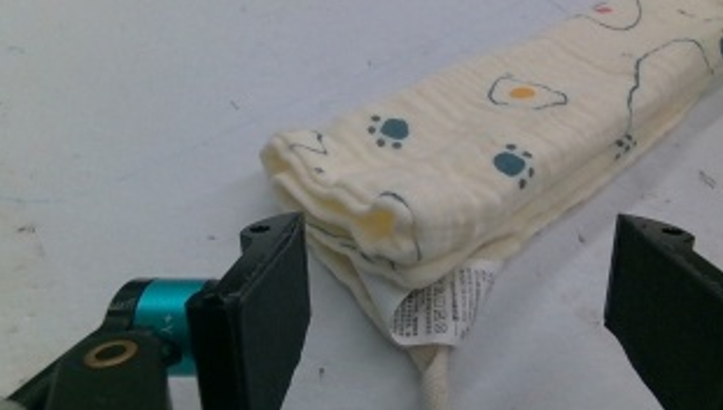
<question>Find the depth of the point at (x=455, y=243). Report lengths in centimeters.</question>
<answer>14.1 centimeters.</answer>
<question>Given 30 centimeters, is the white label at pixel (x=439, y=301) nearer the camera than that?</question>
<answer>Yes.</answer>
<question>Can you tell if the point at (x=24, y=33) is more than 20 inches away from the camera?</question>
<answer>No.</answer>
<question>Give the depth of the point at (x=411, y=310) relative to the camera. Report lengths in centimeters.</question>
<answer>14.9 centimeters.</answer>
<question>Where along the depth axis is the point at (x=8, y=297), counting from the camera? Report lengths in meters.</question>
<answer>0.157 meters.</answer>
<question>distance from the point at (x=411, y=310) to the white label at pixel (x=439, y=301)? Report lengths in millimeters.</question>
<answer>9 millimeters.</answer>
